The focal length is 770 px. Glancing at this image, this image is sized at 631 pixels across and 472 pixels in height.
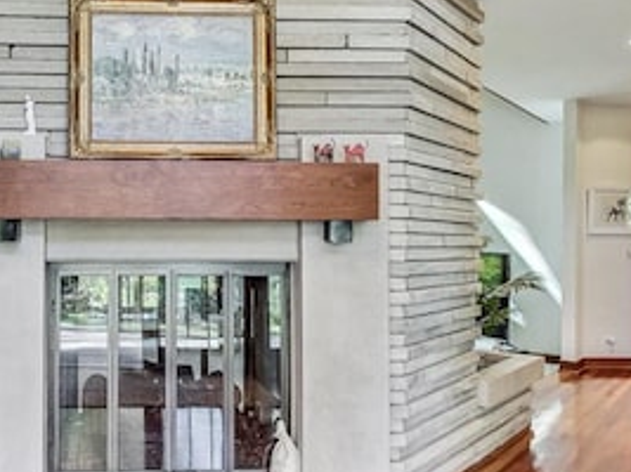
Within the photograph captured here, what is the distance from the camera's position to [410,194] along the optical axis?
376 centimetres

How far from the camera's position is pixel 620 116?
817cm

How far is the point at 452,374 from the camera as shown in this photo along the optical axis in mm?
4226

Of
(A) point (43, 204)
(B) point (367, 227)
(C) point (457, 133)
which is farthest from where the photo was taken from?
(C) point (457, 133)

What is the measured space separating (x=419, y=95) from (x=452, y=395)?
157 centimetres

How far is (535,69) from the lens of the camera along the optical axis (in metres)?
6.63

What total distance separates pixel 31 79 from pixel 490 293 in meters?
4.45

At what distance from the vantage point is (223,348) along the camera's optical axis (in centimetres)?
360

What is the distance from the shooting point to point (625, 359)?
320 inches

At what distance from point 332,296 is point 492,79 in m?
4.16

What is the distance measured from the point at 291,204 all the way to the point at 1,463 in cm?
169

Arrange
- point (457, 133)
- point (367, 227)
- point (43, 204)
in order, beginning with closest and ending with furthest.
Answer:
point (43, 204), point (367, 227), point (457, 133)

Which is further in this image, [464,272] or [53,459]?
[464,272]

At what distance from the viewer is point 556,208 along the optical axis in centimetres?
871

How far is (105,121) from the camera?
3.28 meters

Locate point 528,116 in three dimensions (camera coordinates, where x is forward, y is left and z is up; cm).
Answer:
(889, -220, 128)

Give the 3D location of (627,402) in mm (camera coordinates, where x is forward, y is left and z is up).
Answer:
(6546, -2333, -1287)

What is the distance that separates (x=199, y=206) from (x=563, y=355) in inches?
226

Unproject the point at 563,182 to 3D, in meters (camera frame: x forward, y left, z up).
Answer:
(8.23, -2.36, 0.53)

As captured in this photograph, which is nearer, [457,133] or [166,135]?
[166,135]

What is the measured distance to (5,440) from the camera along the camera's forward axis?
3.17 metres

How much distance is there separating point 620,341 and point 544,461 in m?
3.73

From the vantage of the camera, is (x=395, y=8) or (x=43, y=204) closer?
(x=43, y=204)
